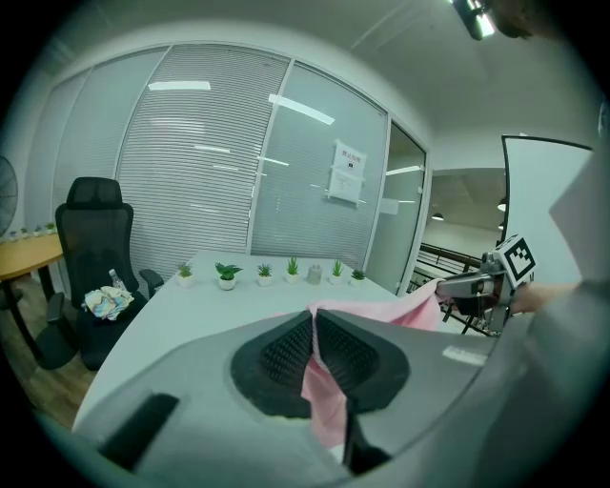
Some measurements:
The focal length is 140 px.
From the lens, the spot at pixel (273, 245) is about 102.4 cm away.
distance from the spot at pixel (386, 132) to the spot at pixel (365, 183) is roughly 67.6 cm
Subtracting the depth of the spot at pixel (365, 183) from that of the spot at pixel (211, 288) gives -75.7 cm.
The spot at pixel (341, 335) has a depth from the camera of 7.8 cm.
